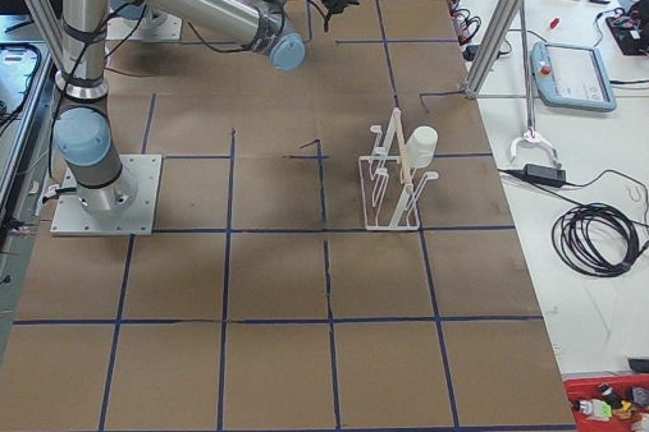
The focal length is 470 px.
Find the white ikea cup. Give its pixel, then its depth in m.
(421, 146), 1.120 m
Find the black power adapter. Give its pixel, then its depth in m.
(539, 174), 1.334 m
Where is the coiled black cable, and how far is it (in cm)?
(597, 239), 124.2 cm
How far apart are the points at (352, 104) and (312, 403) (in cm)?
87.4
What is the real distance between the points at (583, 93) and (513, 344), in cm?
93.6
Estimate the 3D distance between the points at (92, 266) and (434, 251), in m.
0.83
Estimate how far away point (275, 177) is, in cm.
126.6
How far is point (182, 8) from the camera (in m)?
0.84
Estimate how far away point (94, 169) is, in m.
1.07
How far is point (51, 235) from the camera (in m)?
1.18
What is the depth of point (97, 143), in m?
1.03
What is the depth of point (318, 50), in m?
1.51
